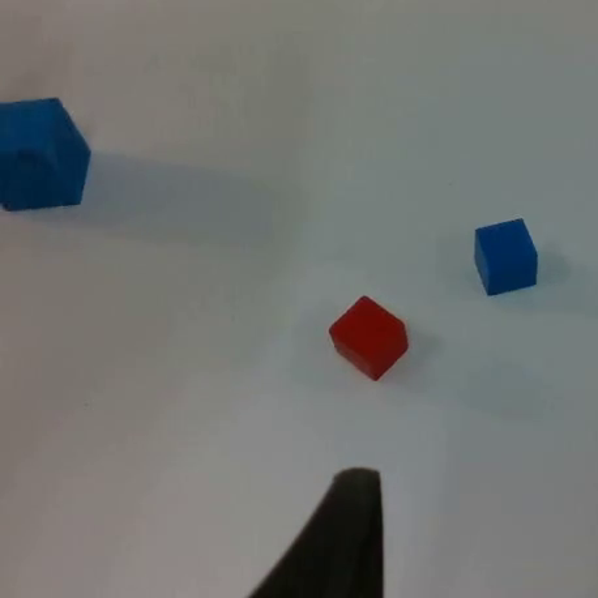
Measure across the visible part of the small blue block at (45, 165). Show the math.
True span ≈ 6.8 cm
Edges: (45, 99), (45, 206)
Apparent span = 206 - 99 = 107 px
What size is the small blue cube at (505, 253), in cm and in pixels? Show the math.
True span ≈ 3.9 cm
Edges: (498, 223), (514, 289)
Apparent span = sqrt((514 - 498)^2 + (289 - 223)^2) = 68 px
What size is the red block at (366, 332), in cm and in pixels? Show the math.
True span ≈ 3.8 cm
Edges: (346, 312), (394, 360)
Apparent span = sqrt((394 - 346)^2 + (360 - 312)^2) = 68 px
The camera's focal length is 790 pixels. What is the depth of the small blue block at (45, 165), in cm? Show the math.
Distance from the camera = focal length * true span / apparent span = 790 * 6.8 / 107 = 50.2 cm
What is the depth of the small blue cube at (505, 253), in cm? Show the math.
Distance from the camera = focal length * true span / apparent span = 790 * 3.9 / 68 = 45.3 cm
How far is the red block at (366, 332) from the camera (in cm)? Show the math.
Distance from the camera = focal length * true span / apparent span = 790 * 3.8 / 68 = 44.1 cm
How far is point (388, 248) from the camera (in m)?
0.485
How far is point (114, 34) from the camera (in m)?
0.616
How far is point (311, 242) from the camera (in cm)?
49.2
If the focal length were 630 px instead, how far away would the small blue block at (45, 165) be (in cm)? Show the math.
Distance from the camera = focal length * true span / apparent span = 630 * 6.8 / 107 = 40.0 cm
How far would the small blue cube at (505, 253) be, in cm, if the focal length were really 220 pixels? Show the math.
Distance from the camera = focal length * true span / apparent span = 220 * 3.9 / 68 = 12.6 cm
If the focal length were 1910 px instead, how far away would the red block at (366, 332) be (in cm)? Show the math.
Distance from the camera = focal length * true span / apparent span = 1910 * 3.8 / 68 = 106.7 cm
